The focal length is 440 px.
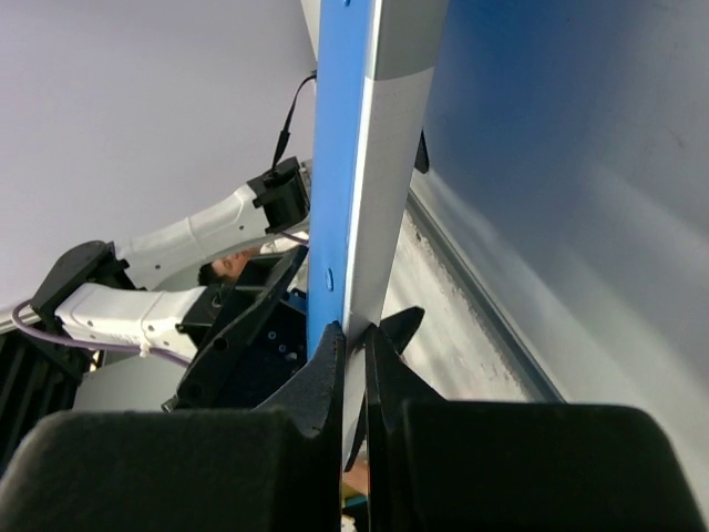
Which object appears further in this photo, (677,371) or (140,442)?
(677,371)

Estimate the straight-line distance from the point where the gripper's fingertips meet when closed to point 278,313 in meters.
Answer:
0.121

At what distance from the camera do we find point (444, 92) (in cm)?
26.6

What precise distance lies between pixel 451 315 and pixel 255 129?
2.049 ft

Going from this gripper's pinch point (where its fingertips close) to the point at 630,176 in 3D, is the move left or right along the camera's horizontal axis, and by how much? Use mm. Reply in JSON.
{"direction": "right", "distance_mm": 92}

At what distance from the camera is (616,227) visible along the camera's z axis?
0.518 feet

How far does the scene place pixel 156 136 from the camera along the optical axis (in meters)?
0.822

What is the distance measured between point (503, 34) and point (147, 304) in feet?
1.332

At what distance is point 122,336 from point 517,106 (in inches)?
16.96

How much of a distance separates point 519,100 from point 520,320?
145mm

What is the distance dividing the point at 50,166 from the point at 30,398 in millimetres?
2873

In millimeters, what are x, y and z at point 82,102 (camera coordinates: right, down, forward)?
(-481, -289, 746)

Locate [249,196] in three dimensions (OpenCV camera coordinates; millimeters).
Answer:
(-149, -98, 590)

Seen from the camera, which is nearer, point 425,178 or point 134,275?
point 425,178

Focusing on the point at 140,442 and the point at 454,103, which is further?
the point at 454,103

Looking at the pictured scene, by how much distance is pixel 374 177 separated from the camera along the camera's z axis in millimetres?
96

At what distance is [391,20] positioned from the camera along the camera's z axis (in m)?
0.076

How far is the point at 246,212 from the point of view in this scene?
58.8 centimetres

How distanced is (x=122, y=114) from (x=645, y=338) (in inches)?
34.26

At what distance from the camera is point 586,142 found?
156mm

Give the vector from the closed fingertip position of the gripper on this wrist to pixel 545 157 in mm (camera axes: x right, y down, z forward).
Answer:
(80, -70, 34)

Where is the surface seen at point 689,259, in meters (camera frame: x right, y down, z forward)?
(0.100, -0.003, 0.131)

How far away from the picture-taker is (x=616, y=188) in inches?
5.95

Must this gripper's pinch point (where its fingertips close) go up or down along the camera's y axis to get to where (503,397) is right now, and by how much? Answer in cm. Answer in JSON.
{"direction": "down", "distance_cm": 8.0}

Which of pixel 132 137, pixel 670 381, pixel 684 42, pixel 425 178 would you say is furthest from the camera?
pixel 132 137

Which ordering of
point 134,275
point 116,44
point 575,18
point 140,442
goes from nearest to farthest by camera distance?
point 140,442, point 575,18, point 134,275, point 116,44

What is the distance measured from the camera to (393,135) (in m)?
0.091
